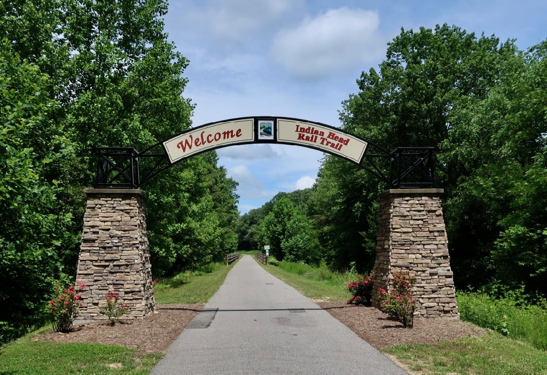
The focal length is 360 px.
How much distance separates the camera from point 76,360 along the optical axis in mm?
5816

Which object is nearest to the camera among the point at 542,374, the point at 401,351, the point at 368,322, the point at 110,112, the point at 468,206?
the point at 542,374

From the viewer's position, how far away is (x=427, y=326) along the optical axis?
8.41 meters

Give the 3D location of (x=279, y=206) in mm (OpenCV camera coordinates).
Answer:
(809, 2736, 51938)

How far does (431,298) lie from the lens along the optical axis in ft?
30.9

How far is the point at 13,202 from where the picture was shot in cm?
832

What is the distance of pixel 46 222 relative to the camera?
394 inches

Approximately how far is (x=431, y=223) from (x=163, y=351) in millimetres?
7405

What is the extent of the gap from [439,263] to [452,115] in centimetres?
1315

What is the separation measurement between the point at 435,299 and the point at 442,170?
38.1ft

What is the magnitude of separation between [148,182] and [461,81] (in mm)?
18783

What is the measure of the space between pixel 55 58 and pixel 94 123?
110 inches

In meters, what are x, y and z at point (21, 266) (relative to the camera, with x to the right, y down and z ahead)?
(-6.93, 2.16, 9.89)

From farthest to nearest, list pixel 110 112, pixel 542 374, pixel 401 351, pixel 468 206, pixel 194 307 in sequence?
pixel 468 206 → pixel 110 112 → pixel 194 307 → pixel 401 351 → pixel 542 374

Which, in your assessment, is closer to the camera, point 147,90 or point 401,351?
point 401,351

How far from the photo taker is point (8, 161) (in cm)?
772

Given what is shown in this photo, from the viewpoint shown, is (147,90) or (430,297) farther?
(147,90)

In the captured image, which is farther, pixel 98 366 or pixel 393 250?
pixel 393 250

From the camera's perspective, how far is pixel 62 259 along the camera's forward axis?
13.6 meters

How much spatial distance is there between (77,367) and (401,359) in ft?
16.7

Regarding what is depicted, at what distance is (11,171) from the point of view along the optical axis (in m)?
8.23

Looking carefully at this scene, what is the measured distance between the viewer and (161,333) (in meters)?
7.85

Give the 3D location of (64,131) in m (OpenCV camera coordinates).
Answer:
(-7.92, -2.12, 13.67)
